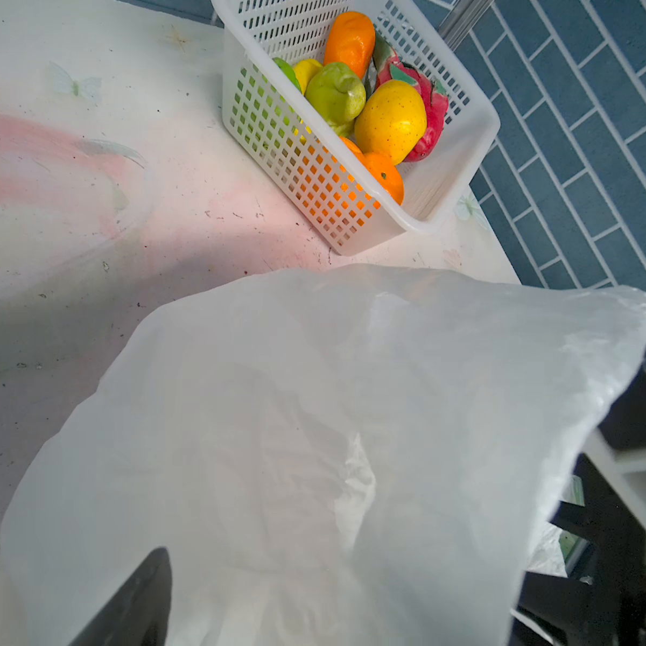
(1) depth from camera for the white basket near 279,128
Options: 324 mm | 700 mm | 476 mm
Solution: 324 mm
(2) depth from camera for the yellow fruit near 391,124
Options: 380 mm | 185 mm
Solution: 380 mm
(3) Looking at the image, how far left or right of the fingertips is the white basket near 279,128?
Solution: Left by 11 mm.
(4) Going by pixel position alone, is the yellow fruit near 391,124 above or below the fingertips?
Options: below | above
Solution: above
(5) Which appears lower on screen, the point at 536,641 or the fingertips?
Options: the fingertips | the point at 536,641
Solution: the point at 536,641
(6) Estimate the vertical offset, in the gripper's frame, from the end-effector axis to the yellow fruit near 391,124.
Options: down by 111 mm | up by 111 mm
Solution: up by 111 mm
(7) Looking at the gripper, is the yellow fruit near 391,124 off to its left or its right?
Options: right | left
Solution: right
